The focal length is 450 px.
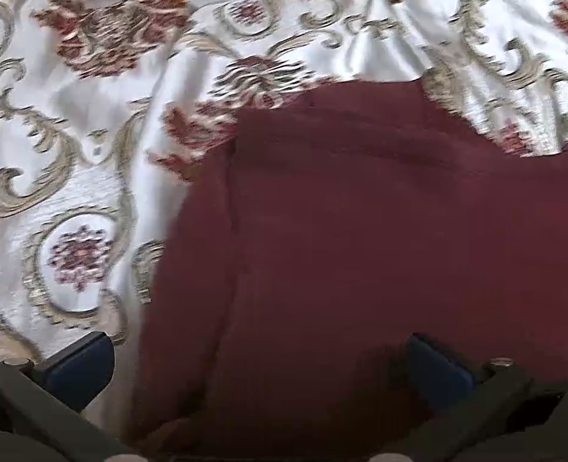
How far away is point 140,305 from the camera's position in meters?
0.206

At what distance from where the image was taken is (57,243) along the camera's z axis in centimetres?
22.8

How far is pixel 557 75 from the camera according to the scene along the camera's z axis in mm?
330

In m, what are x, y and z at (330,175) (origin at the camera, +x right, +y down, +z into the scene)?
(0.027, -0.032, 0.260)

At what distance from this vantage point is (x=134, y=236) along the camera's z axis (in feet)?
0.754

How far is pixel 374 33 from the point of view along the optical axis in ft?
1.186

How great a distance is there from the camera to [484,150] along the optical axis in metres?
0.293

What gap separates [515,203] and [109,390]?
245mm

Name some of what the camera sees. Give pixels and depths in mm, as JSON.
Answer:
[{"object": "plain maroon garment", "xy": [466, 245], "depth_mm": 235}]

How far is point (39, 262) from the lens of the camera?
21.8 centimetres

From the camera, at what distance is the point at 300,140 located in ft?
0.879

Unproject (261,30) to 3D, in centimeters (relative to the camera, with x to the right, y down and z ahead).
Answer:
(-1.9, -18.6, 39.2)

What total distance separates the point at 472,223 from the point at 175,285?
0.164 metres

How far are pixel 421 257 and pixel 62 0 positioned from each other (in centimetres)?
40.4

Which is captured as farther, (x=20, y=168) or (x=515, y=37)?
(x=515, y=37)

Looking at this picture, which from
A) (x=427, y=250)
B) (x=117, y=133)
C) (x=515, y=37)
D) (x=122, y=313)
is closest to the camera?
(x=122, y=313)

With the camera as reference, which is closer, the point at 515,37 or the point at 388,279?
the point at 388,279

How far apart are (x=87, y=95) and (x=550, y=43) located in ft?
1.351
